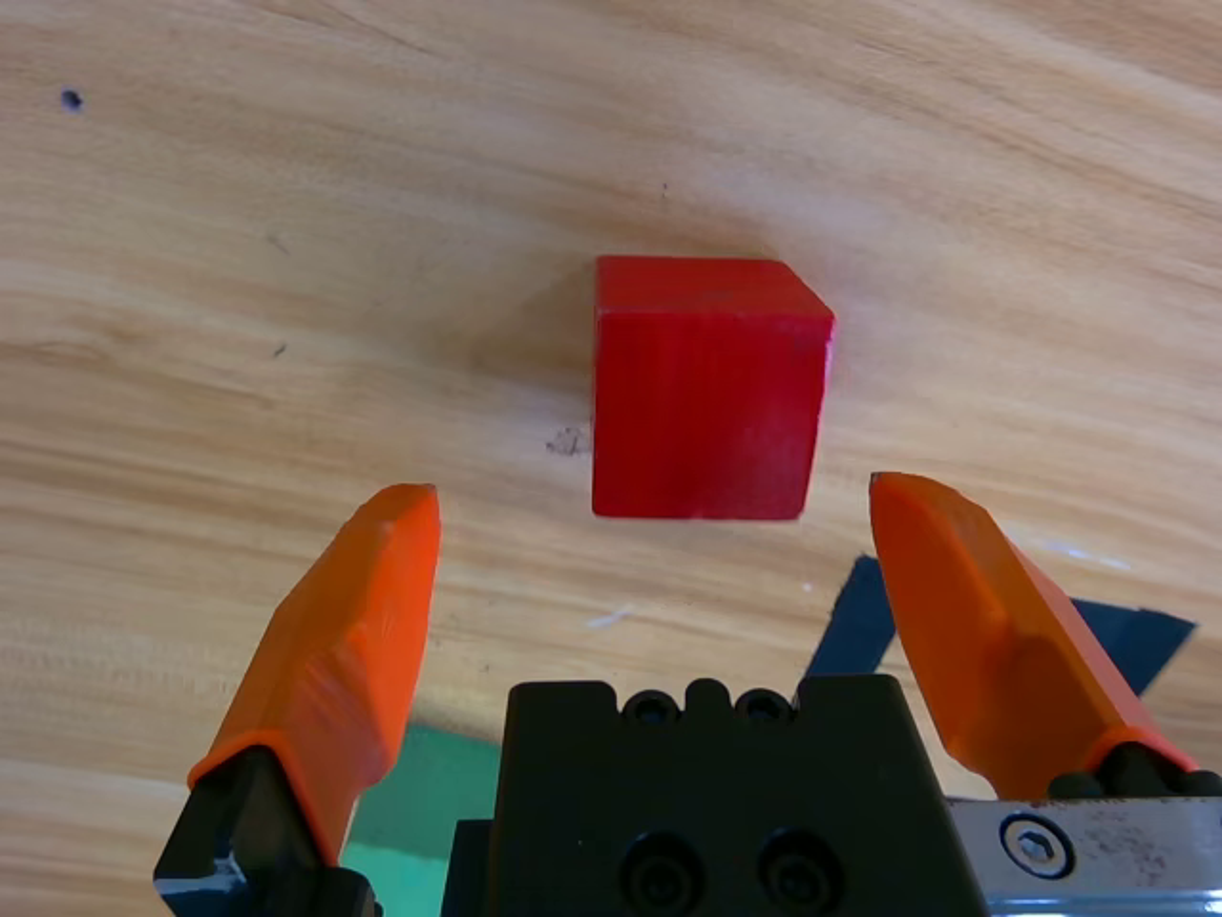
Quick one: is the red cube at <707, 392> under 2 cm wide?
No.
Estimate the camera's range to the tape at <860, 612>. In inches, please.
8.0
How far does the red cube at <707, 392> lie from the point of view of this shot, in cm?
12.9
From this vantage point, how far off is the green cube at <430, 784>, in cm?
20.7
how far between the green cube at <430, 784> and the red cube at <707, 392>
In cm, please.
14.4
